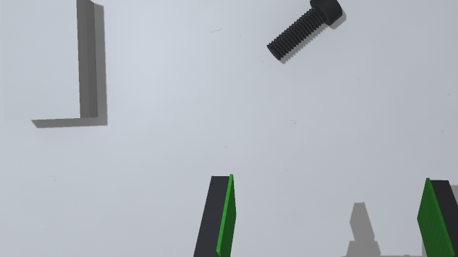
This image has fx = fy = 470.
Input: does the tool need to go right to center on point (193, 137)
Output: No
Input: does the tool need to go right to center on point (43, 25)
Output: No
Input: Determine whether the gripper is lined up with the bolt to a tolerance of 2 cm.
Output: No
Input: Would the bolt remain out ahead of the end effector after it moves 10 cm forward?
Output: Yes
